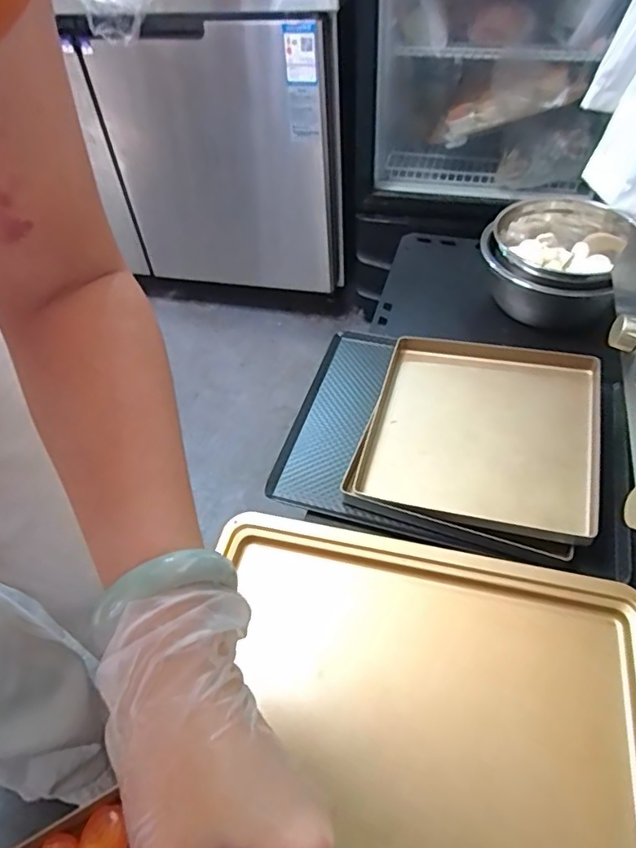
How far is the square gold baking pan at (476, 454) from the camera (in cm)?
72.9
